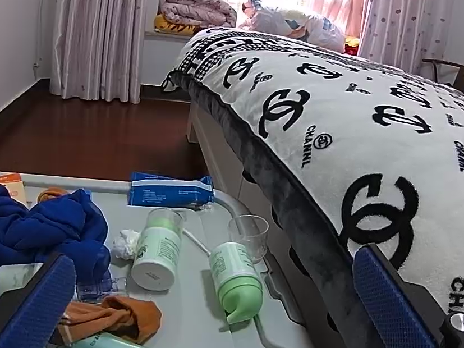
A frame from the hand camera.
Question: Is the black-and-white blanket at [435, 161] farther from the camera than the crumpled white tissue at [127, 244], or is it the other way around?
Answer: The crumpled white tissue is further.

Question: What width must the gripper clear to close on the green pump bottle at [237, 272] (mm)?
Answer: Close to 46 mm.

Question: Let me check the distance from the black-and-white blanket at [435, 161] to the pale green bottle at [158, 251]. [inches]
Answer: Best guess: 12 in.

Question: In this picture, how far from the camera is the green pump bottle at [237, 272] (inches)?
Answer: Estimated at 13 in.

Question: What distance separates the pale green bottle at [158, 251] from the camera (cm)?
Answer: 34 cm or so.

